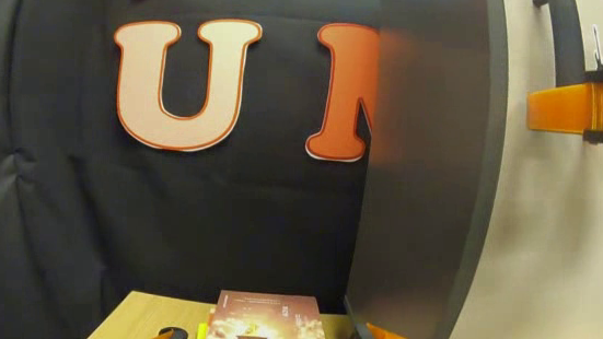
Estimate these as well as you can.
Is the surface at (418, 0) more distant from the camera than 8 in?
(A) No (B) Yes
(B)
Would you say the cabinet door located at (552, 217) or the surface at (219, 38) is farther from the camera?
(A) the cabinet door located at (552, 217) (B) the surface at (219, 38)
(B)
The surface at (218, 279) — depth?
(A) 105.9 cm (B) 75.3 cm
(B)
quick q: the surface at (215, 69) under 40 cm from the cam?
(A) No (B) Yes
(A)
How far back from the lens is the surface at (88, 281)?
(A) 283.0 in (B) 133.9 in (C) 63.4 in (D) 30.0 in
(D)
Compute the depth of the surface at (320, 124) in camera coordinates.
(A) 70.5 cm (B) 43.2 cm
(A)
